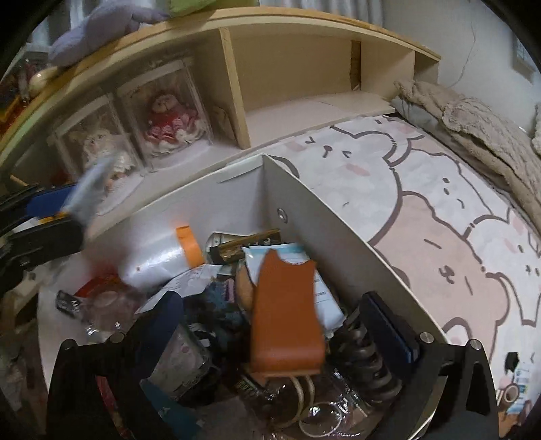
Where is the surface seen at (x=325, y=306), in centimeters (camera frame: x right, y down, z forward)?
(4.3, 5.9, 15.6)

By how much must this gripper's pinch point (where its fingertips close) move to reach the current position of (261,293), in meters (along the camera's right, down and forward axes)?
(-0.009, 0.007, 0.015)

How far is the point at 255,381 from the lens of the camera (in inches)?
4.98

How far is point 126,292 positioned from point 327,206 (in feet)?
0.65

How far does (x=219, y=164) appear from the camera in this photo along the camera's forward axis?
373mm

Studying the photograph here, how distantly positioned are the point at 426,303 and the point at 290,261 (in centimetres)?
20.5

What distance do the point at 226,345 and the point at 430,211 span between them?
1.266ft

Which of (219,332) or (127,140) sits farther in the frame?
(127,140)

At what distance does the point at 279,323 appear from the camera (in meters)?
0.12

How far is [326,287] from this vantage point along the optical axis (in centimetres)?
17.5

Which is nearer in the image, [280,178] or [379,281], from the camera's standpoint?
[379,281]

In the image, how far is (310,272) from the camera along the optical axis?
0.17 m

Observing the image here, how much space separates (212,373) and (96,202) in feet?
1.33

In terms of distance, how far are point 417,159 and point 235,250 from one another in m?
0.46

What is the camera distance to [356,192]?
1.091 ft

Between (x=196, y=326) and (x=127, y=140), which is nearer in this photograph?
(x=196, y=326)

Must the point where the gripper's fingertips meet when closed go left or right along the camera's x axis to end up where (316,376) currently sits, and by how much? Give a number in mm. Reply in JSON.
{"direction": "right", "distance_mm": 28}

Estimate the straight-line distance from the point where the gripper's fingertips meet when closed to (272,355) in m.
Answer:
0.04

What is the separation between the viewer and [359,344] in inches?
4.48

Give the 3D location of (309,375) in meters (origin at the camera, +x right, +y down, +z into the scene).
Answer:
(0.024, 0.091, 0.109)

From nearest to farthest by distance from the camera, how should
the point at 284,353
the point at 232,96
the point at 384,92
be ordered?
the point at 284,353, the point at 232,96, the point at 384,92

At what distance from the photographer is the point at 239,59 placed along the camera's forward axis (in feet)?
1.47

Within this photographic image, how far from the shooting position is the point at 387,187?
1.109 feet

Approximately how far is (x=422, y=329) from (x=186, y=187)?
8.91 inches

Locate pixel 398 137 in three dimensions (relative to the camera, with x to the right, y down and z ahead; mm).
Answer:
(337, -254, 440)

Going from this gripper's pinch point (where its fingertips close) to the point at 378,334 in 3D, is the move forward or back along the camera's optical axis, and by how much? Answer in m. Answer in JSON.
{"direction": "back", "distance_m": 0.047}

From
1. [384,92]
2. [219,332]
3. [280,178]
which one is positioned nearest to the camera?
[219,332]
